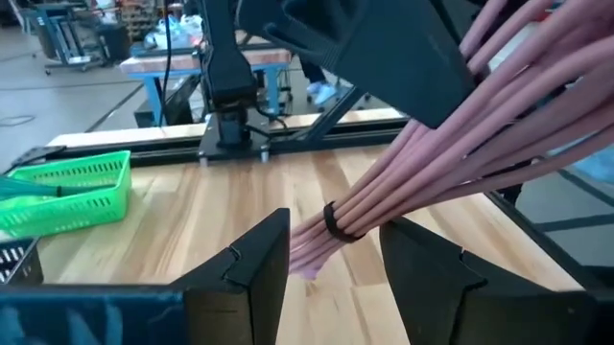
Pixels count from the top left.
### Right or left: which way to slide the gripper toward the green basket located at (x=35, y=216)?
Pretty sure it's left.

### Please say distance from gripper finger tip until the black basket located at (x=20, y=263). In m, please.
Looks like 0.344 m.

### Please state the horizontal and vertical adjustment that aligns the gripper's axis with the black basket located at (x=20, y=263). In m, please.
To center the black basket located at (x=20, y=263) on the tool axis, the gripper moves 0.285 m to the left and 0.123 m down.

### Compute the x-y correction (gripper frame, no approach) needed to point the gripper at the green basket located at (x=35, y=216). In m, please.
Go 0.346 m to the left and 0.120 m down.

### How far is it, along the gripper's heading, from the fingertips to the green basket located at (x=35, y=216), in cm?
Looks like 23.8 cm.

